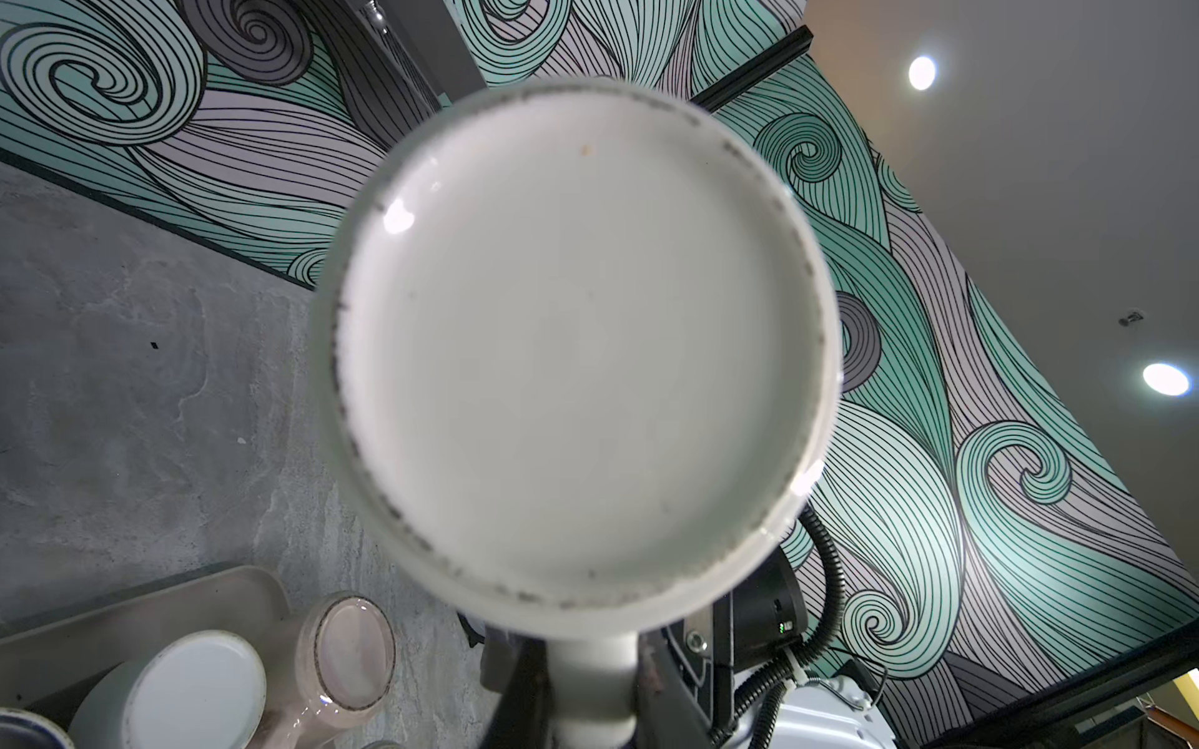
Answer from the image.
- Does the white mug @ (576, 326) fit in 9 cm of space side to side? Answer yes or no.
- Yes.
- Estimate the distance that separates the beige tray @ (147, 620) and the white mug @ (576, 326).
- Approximately 43 cm.
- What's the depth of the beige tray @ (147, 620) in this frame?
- Approximately 30 cm.
